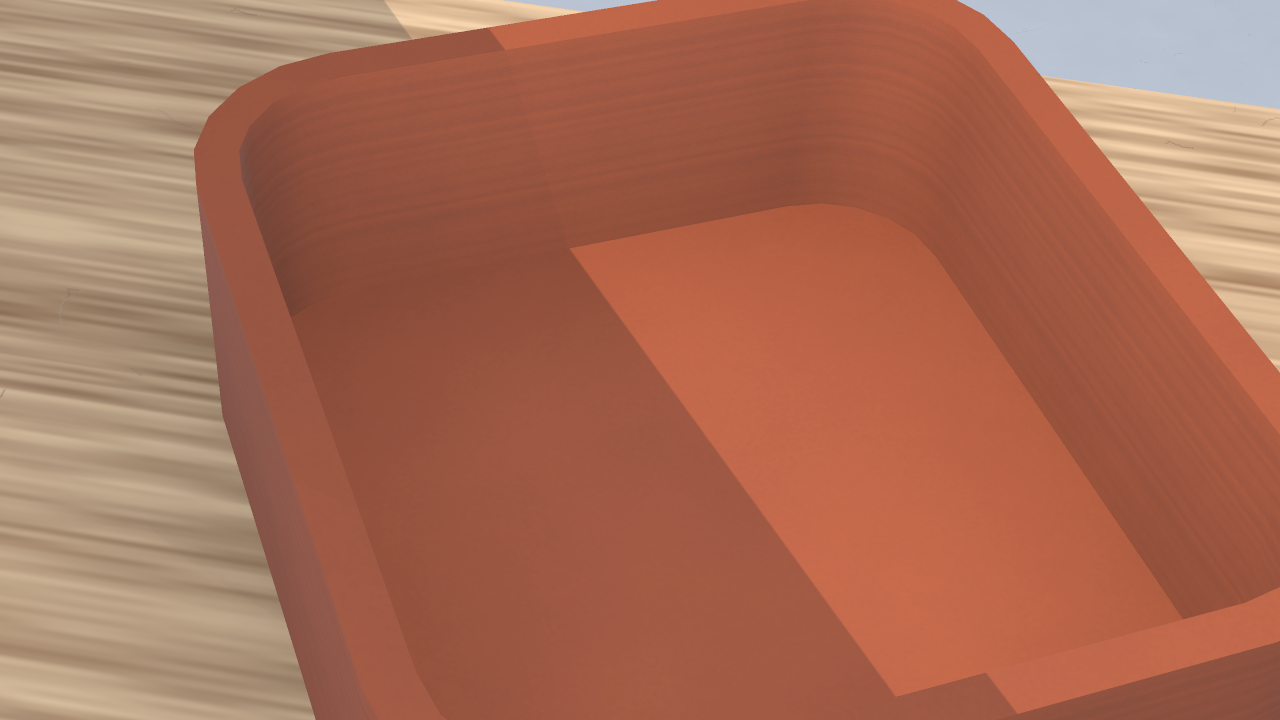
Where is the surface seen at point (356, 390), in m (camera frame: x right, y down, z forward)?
(-0.043, 0.005, 0.322)

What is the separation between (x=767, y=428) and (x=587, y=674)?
0.179 ft

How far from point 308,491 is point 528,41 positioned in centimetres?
9.5

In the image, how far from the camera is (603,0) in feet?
5.236

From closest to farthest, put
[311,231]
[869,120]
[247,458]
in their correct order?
[247,458] → [311,231] → [869,120]

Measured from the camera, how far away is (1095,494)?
31.5cm

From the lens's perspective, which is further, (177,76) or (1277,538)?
(177,76)

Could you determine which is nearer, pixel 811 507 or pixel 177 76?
pixel 811 507

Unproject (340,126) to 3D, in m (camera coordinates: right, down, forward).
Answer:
(-0.045, -0.035, 0.315)

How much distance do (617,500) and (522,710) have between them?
0.132 feet

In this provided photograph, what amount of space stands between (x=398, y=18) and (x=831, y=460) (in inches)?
5.31

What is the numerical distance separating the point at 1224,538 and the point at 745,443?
0.072 m

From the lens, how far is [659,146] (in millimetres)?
340

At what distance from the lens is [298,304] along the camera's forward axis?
332 millimetres

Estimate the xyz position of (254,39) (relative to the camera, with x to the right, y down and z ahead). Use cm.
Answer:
(-7.1, -5.9, 39.0)

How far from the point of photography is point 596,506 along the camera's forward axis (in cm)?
30.8

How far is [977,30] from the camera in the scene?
326 mm

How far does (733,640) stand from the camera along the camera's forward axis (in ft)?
0.956

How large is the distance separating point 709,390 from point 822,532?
0.032 meters

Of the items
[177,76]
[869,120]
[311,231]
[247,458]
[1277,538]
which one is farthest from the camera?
[177,76]

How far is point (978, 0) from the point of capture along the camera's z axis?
1625mm

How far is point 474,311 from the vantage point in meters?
0.336

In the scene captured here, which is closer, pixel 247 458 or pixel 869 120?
pixel 247 458
